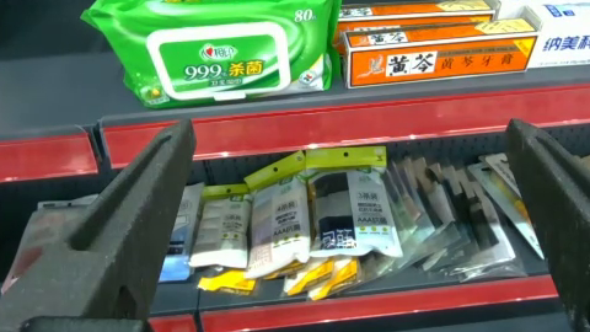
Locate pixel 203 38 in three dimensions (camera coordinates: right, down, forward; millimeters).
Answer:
(-79, -111, 350)

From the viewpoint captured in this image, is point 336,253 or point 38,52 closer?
point 38,52

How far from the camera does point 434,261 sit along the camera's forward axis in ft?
2.918

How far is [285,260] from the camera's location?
0.770 m

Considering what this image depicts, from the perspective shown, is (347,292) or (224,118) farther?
(347,292)

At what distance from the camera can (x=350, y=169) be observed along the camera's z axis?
0.856 metres

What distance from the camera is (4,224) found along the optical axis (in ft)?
2.797

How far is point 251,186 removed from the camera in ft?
2.817

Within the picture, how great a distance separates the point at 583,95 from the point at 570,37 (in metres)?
0.065

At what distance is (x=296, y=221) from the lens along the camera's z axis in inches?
31.13

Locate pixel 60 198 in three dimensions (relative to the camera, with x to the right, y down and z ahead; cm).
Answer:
(-48.0, 6.6, 85.7)

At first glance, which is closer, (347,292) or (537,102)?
(537,102)

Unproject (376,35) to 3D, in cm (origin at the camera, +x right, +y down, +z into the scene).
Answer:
(8.5, -13.5, 40.6)

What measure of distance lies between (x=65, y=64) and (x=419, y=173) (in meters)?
0.727

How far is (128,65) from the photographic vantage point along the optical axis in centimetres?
37.1

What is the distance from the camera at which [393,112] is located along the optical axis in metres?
0.422

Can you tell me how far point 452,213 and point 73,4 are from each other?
2.792ft

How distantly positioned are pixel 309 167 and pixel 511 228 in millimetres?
565

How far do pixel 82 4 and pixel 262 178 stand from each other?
0.442 metres

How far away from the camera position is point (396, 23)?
42.0 cm

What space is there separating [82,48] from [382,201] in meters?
0.580
